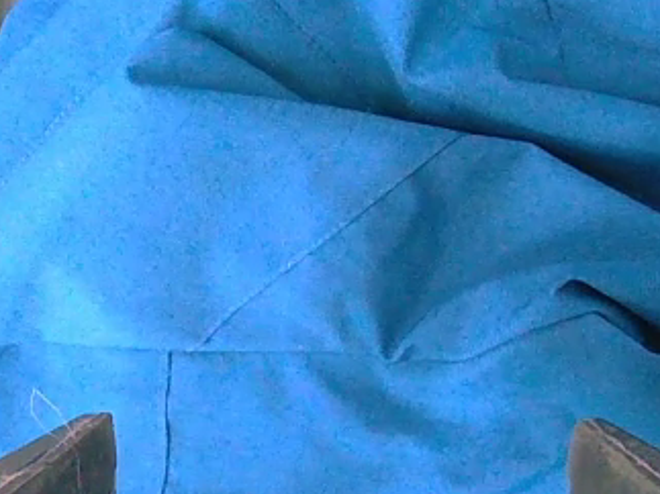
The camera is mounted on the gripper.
> Quick one: the spot at pixel x=534, y=288 nearer the lens than the spot at pixel x=50, y=11? Write 1 for yes and 0 for no.
1
> From the camera, how far is the spot at pixel x=133, y=329 (centimeters)? Digits only.
21.6
> please estimate depth for the rumpled blue garment located at x=485, y=248
Answer in centimeters. Digits only.
19.3
